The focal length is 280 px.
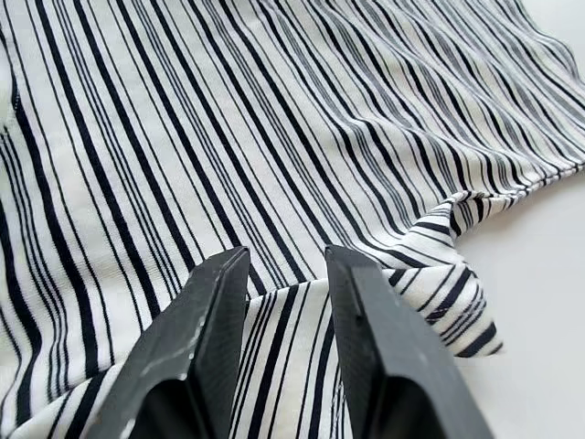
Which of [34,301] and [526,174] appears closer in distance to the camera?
[34,301]

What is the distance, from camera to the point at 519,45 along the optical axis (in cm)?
24.9

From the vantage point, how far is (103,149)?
154 mm

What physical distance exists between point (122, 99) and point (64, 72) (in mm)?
37

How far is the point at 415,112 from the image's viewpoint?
0.653 feet

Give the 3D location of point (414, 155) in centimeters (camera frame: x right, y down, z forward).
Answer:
(8.1, -5.2, 18.1)

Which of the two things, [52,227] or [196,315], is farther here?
[52,227]

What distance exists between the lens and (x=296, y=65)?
19.4cm

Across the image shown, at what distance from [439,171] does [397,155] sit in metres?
0.029

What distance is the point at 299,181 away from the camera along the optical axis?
0.554 feet

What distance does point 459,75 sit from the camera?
8.66 inches

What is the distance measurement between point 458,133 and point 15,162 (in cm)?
27.1

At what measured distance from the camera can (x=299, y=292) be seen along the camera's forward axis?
0.140 m

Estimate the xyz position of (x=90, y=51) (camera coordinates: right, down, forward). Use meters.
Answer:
(-0.123, -0.113, 0.168)

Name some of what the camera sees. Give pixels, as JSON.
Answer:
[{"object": "table", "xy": [539, 274]}]

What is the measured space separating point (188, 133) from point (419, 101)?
16.3 cm

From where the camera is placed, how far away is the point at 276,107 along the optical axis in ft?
0.598

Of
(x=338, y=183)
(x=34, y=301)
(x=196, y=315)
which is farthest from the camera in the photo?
(x=338, y=183)
